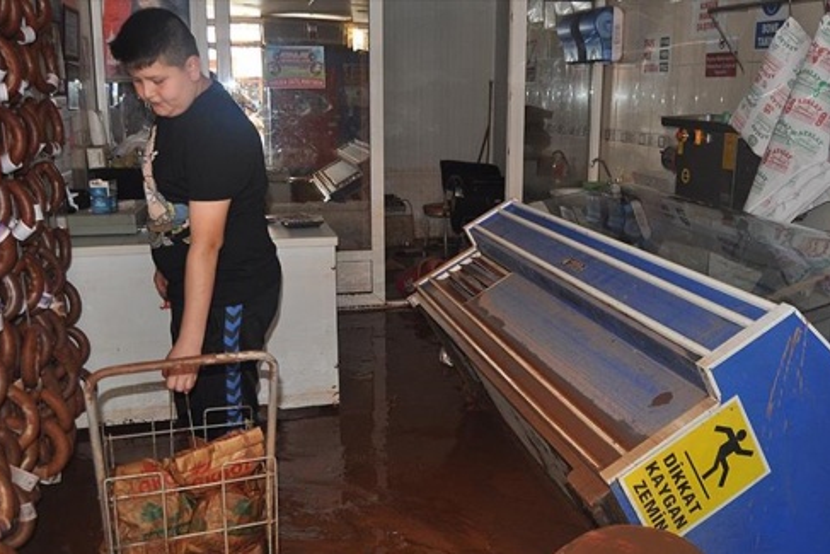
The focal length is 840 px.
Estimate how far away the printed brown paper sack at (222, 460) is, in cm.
200.8
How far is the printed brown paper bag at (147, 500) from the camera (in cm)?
197.7
